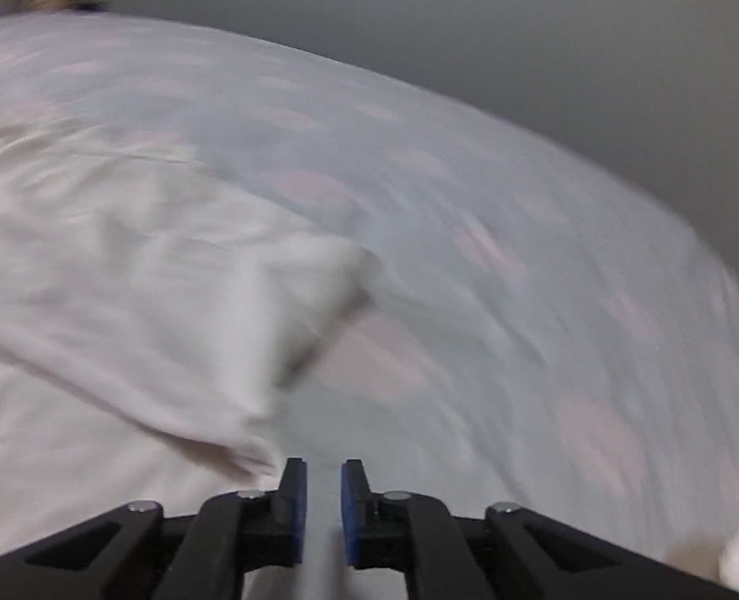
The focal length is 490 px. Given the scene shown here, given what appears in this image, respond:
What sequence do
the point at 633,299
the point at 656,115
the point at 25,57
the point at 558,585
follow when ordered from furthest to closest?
1. the point at 656,115
2. the point at 25,57
3. the point at 633,299
4. the point at 558,585

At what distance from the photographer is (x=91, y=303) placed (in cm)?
21.8

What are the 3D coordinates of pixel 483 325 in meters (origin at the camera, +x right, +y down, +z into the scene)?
(0.071, 0.015, 0.307)

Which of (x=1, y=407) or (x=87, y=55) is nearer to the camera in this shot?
(x=1, y=407)

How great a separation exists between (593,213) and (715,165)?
1390mm

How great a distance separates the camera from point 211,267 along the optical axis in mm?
269

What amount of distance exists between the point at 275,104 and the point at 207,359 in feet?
1.405

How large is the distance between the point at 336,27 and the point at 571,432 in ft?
5.514

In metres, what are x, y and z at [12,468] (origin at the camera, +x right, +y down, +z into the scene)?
(-0.130, 0.059, 0.141)

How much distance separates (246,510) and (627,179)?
1870 mm

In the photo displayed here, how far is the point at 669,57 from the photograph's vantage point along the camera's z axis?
136.4 cm

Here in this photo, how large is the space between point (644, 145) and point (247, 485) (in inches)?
71.97

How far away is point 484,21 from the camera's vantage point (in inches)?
57.92

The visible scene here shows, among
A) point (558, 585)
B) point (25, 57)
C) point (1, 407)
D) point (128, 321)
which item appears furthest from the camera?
point (25, 57)

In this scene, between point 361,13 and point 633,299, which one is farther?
point 361,13

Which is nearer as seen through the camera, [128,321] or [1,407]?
[1,407]

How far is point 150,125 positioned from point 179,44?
45.3 cm

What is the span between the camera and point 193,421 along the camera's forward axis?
18.7cm

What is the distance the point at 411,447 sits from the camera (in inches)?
8.40

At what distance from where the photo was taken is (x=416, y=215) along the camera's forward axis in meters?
0.403

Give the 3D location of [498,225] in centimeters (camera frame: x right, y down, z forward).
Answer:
(11.8, -7.0, 44.6)

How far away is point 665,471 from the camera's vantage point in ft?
0.834

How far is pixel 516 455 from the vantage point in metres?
0.229
